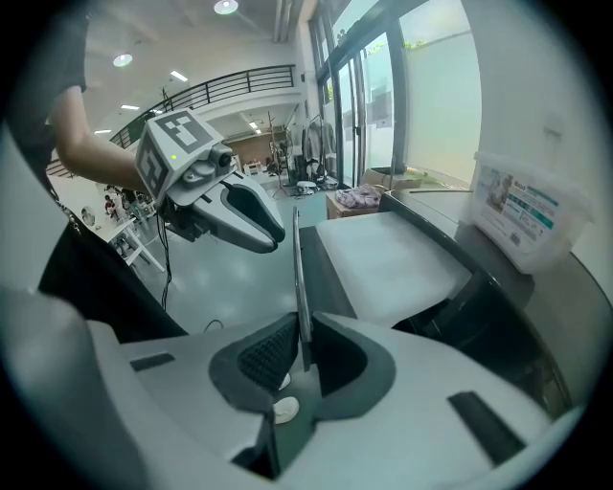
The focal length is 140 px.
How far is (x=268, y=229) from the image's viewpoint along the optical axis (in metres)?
0.190

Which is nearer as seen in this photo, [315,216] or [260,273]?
[260,273]

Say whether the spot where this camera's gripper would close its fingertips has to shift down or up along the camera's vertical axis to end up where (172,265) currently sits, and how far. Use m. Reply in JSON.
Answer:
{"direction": "down", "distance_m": 0.274}

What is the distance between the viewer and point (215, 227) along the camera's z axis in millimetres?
132

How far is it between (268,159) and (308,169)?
69.14 inches

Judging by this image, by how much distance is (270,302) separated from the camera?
44.68 inches

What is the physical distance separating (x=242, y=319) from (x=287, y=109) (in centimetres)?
523.6

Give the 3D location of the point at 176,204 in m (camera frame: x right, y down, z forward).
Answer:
(-0.118, -0.035, 0.104)

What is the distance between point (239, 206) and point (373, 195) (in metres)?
1.164

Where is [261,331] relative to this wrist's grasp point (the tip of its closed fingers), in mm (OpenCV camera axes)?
(-19, -2, -33)

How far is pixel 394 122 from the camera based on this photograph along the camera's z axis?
1.107m

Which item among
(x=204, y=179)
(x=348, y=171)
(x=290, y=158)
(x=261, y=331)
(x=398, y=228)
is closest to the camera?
(x=261, y=331)

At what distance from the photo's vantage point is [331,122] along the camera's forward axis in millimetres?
2380

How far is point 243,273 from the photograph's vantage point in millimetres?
1423

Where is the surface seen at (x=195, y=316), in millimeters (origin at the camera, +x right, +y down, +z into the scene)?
(-996, 668, 1038)

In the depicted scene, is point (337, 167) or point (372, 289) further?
point (337, 167)

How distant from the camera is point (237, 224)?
0.456 feet

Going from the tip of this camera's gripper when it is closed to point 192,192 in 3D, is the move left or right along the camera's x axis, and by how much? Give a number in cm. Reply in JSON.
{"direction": "left", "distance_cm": 10.4}

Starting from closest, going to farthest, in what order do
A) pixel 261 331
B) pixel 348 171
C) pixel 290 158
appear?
1. pixel 261 331
2. pixel 348 171
3. pixel 290 158

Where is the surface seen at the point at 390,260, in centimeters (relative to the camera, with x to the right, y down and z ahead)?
(9.5, 2.0, 14.8)

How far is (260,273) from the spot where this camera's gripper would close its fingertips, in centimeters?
139.8

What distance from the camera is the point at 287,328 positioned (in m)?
0.087

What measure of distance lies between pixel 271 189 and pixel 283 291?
2929 mm

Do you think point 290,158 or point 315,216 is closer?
point 315,216

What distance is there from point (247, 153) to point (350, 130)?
3.626 meters

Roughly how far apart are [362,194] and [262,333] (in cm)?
129.9

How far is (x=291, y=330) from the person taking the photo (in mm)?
91
